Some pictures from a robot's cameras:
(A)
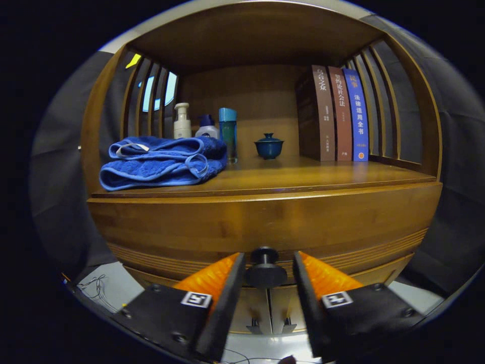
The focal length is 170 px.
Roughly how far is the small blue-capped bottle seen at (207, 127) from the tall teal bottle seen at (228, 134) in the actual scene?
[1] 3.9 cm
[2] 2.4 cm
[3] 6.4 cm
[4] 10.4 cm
3

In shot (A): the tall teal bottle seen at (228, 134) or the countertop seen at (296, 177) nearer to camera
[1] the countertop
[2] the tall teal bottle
1

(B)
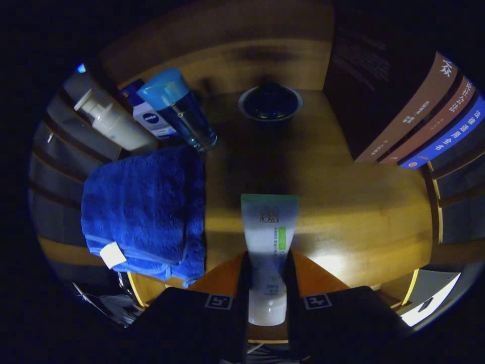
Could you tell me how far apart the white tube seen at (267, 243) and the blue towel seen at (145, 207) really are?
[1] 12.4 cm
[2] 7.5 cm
1

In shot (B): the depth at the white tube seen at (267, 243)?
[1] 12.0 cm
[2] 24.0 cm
1

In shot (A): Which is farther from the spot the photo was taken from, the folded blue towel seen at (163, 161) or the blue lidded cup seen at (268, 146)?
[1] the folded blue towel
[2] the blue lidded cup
2

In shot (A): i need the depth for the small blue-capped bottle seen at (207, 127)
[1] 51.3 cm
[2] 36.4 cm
2

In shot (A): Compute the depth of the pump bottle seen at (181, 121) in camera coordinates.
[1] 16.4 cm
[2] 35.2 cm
2

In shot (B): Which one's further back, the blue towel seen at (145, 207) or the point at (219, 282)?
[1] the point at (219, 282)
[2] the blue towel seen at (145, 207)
2

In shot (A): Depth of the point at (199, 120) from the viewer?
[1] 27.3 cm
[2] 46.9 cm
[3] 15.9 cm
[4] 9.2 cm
2

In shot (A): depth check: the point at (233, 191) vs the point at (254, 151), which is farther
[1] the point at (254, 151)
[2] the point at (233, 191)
1

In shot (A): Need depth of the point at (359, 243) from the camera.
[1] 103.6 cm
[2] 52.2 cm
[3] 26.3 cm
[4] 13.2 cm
4

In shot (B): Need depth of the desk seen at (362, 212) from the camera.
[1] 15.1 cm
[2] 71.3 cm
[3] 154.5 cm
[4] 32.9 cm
1

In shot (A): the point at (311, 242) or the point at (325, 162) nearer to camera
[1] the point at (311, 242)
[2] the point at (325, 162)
1

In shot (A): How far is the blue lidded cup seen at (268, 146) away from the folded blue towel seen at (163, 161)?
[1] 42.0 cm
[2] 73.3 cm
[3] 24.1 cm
3

